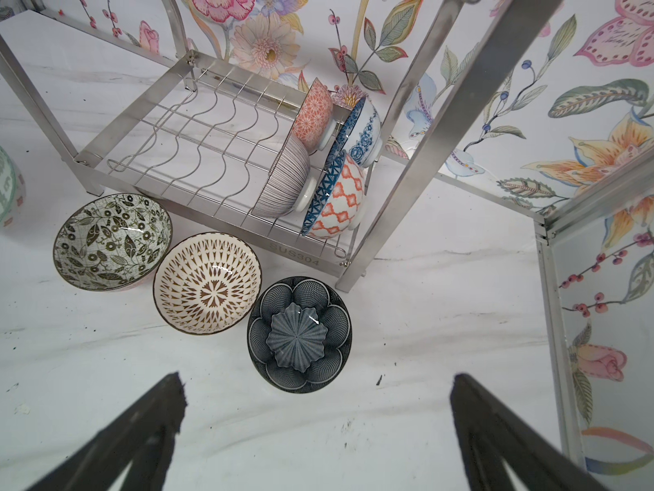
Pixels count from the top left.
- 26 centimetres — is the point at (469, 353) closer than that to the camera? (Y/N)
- N
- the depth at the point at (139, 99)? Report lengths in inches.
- around 15.2 inches
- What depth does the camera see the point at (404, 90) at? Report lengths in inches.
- around 15.6 inches
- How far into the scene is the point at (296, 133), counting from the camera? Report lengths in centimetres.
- around 37.7 centimetres
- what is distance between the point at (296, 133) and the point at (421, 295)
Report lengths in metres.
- around 0.287 metres
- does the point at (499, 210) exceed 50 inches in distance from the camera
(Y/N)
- N
